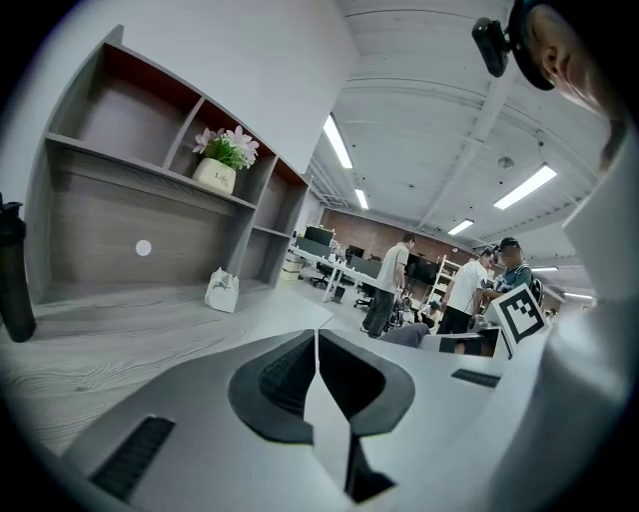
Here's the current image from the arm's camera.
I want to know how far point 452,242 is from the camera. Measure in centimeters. approximately 399.7 centimeters
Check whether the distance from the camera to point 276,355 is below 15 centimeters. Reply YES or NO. YES
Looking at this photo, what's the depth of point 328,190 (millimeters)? approximately 4447 millimeters
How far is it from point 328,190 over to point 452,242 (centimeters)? approximately 445.2 centimeters
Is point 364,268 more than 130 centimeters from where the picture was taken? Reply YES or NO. YES
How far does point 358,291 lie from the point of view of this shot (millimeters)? approximately 4479 millimeters
